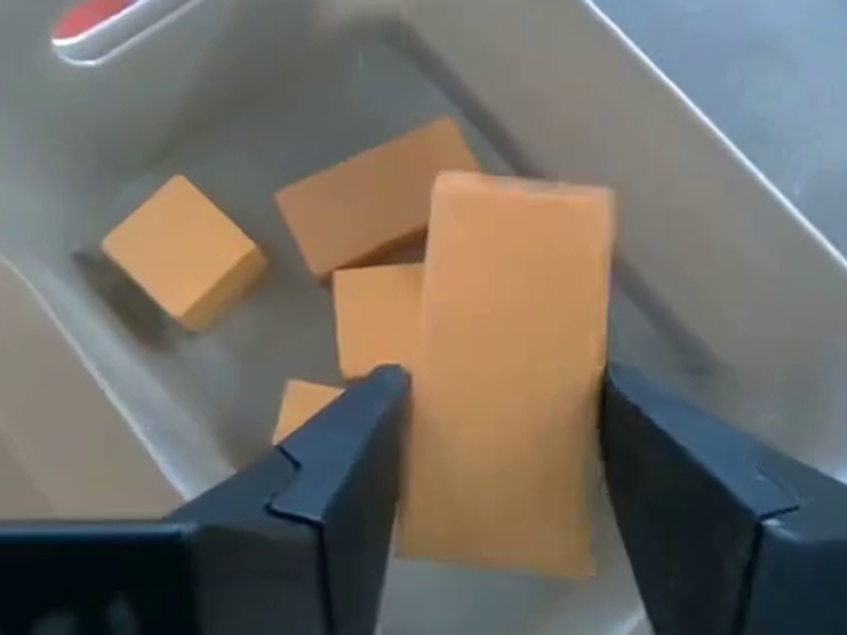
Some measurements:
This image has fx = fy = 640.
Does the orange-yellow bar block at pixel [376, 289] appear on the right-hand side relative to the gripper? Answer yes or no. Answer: No
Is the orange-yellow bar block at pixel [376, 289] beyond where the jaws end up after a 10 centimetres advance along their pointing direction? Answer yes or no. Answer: No
